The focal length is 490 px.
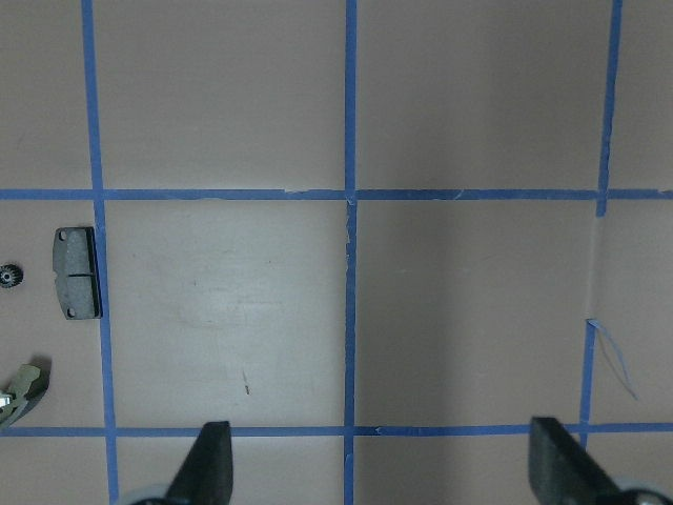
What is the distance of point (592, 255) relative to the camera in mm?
477

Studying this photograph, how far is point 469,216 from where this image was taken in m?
0.470

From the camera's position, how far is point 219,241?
46.9 centimetres

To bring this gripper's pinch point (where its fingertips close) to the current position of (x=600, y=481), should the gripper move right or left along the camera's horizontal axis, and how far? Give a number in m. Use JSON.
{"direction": "right", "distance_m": 0.047}

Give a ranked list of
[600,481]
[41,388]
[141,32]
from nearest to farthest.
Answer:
[600,481], [141,32], [41,388]

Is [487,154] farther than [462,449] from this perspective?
No

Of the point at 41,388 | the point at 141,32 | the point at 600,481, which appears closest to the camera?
the point at 600,481

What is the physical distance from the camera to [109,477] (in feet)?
1.634

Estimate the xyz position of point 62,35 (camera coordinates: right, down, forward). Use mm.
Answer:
(-251, -199, 441)

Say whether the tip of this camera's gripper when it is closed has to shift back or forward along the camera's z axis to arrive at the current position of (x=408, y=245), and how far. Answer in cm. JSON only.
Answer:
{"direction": "forward", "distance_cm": 31.2}

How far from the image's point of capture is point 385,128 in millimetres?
457

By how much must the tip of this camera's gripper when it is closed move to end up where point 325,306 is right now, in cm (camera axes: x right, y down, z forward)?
(-2.6, -0.6, 31.9)

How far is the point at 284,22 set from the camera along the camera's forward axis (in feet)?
1.453

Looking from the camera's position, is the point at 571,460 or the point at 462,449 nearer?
the point at 571,460

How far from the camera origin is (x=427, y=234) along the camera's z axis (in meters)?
0.472

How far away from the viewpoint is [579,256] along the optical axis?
47.7 centimetres

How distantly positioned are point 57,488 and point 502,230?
0.520 meters

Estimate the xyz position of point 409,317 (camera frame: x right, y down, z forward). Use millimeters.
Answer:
(69, 62, 482)

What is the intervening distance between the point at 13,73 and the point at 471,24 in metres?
0.422

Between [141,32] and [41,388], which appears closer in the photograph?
[141,32]

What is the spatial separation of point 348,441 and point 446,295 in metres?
0.179

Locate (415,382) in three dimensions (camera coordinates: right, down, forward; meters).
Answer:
(0.077, 0.129, 0.491)

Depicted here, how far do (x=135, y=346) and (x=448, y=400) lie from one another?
317 mm

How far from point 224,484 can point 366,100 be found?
38.3 centimetres

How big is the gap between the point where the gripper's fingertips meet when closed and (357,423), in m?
0.354

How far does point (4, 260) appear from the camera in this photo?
46.7cm

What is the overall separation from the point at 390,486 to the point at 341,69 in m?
0.418
